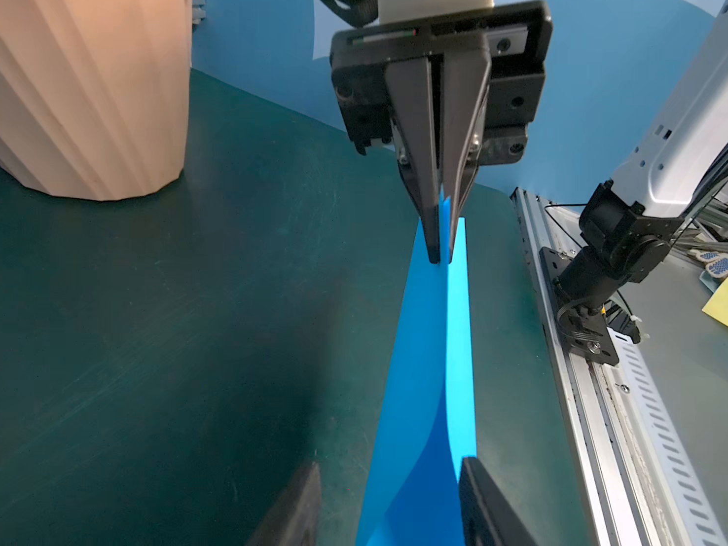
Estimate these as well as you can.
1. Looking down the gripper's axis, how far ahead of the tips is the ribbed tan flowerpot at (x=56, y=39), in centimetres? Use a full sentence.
Projected onto the approach axis, the distance from the fingertips to the ribbed tan flowerpot at (x=56, y=39) comes to 19.8 centimetres.
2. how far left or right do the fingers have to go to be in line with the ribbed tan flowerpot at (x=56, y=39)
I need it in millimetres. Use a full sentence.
In the left-right direction, the ribbed tan flowerpot at (x=56, y=39) is displaced from the claw by 222 millimetres left.
